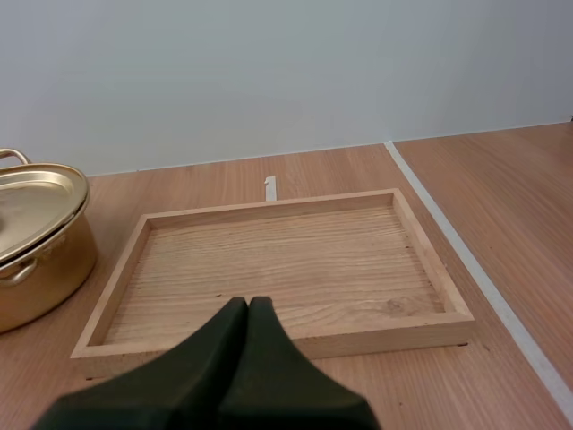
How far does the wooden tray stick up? 0.024 m
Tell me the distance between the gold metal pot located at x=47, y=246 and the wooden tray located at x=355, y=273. 0.236 m
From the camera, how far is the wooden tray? 0.280 m
